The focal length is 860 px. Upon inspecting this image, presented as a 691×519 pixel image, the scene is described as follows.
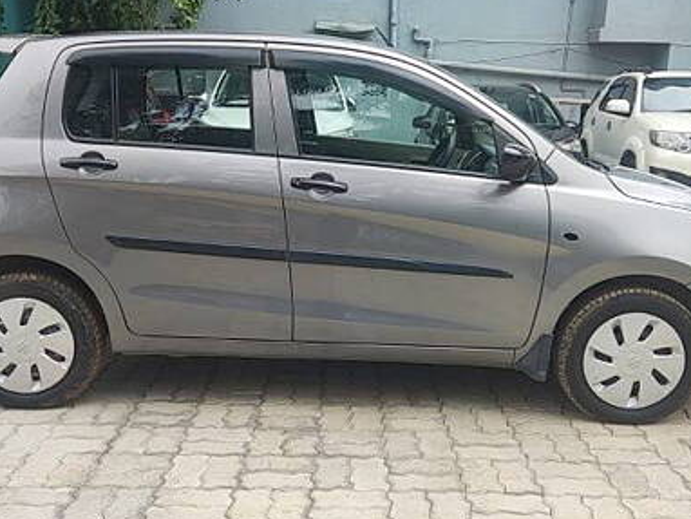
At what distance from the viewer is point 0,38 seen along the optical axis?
4.05 meters

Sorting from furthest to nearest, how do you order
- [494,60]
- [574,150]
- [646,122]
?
[494,60]
[646,122]
[574,150]

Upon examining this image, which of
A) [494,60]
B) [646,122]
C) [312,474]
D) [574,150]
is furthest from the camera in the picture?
[494,60]

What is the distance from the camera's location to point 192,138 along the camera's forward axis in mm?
3899

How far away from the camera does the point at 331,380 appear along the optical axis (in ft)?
14.7

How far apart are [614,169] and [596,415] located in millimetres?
1202

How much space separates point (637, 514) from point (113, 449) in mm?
2141

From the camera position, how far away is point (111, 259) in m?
3.90

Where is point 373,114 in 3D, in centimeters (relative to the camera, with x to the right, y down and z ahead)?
(13, -66, 393)

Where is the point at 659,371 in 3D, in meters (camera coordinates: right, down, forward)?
(1.43, 0.51, 3.93)

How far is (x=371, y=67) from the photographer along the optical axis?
390 cm

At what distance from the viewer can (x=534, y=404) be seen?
4244 mm

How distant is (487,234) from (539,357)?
0.64 metres

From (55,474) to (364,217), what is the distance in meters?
1.67

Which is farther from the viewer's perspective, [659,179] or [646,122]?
[646,122]

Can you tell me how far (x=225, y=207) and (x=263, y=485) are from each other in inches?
48.2

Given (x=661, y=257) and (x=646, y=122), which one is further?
(x=646, y=122)

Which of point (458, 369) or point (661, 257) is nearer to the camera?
point (661, 257)

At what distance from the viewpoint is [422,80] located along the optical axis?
391 centimetres

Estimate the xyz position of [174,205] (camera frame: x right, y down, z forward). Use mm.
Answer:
(-763, -243, 3845)

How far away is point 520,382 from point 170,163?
2115 millimetres

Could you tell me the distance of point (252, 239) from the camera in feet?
12.7

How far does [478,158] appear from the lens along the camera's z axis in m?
3.90
